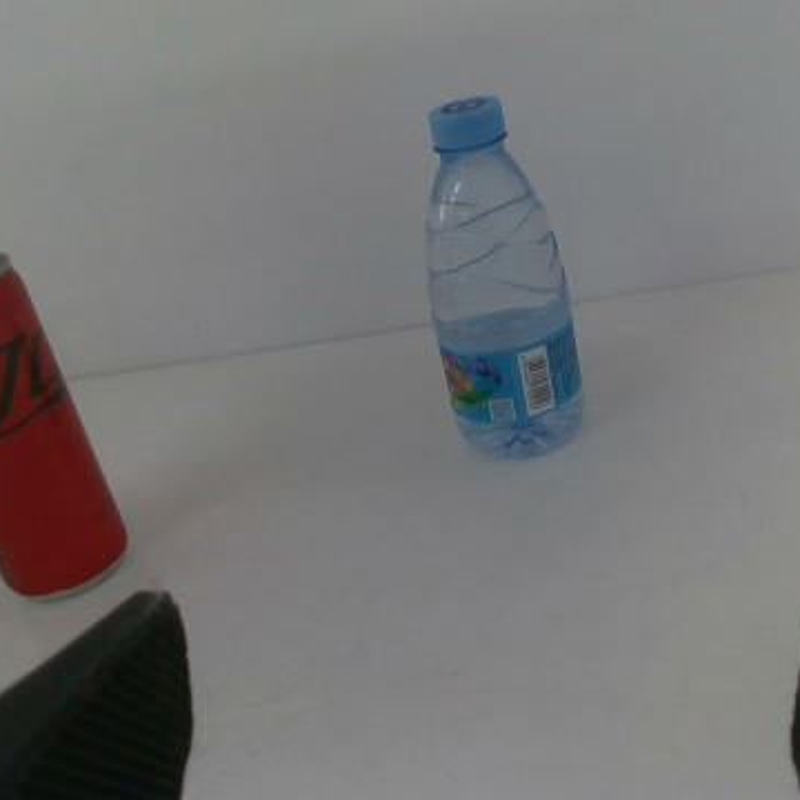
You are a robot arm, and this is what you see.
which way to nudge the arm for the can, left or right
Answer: left
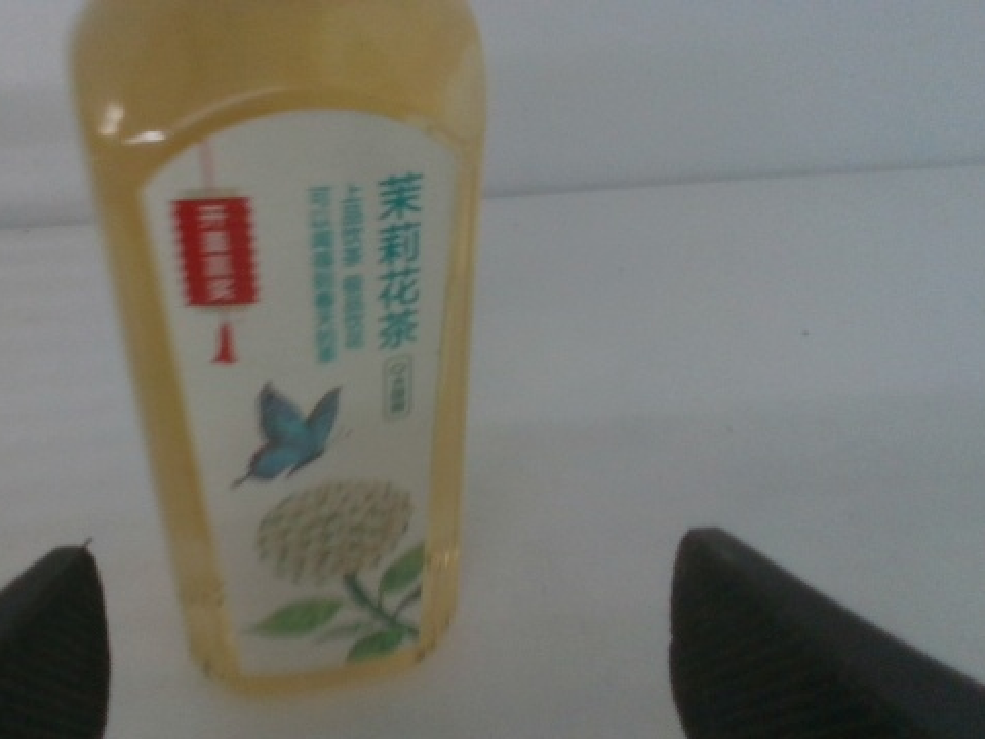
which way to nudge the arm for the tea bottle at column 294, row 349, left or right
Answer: left
